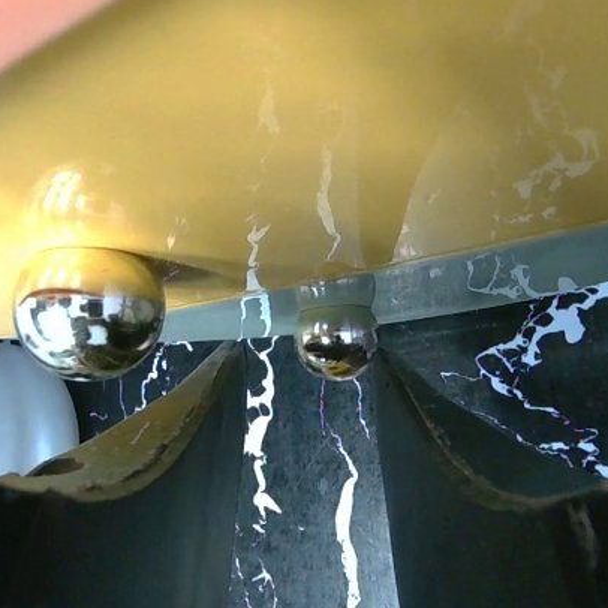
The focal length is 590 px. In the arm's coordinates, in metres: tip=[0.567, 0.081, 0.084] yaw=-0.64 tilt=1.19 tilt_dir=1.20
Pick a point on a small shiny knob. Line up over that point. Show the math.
Small shiny knob: pixel (89, 303)
Where the gripper would land: (305, 367)
Gap right in the picture ≈ 0.012 m, after correcting for the viewing angle (in raw pixels, the point is left of the landing spot)
Gap up in the picture ≈ 0.003 m
Picture right, in the arm's axes = (cos(yaw), sin(yaw)) = (cos(-0.64), sin(-0.64)) = (0.802, -0.597)
Picture up, in the arm's axes = (-sin(yaw), cos(yaw)) = (0.597, 0.802)
Move = gap right × picture right + gap up × picture up = 0.012 × (0.802, -0.597) + 0.003 × (0.597, 0.802) = (0.011, -0.005) m
New position = tip + move = (0.567, 0.081) + (0.011, -0.005) = (0.578, 0.076) m
Distance to move = √(0.011² + (-0.005)²) = 0.012 m
Lined up before the move (within 0.02 m)? 0.012 < 0.02, so yes
